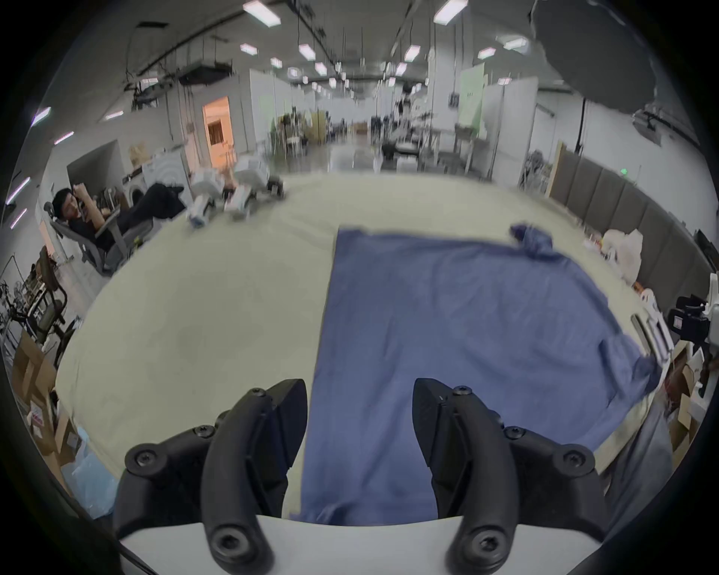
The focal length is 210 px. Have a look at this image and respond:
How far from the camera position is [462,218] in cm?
58.3

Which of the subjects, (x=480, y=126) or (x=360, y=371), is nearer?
(x=360, y=371)

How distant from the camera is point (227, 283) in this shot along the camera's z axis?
359 mm

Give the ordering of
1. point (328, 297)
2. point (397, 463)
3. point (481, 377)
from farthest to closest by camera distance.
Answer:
point (328, 297), point (481, 377), point (397, 463)

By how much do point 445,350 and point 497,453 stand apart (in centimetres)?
23.9

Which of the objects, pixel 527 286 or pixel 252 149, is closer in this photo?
pixel 527 286

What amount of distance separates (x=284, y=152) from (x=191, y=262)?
17.835ft

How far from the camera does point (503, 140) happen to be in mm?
2204

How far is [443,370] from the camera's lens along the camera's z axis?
0.246 meters

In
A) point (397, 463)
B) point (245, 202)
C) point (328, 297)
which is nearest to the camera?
point (397, 463)

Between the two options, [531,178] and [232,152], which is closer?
[531,178]

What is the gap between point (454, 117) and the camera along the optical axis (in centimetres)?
382.0

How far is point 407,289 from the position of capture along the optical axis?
351 millimetres

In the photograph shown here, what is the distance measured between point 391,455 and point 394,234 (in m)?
0.440

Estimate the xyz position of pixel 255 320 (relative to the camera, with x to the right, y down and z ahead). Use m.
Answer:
(-0.158, 0.049, 0.296)

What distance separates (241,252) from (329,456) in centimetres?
44.5

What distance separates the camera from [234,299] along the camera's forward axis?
32.8 cm

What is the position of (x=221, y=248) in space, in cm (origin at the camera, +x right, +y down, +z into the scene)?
(-34.8, -9.9, 45.8)

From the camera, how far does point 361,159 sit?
12.347 ft

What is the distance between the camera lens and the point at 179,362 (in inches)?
9.01

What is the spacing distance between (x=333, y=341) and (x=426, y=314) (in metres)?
0.144

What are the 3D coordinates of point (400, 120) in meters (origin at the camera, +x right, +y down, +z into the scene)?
(0.734, -3.011, 3.009)

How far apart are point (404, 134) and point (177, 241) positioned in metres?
4.161
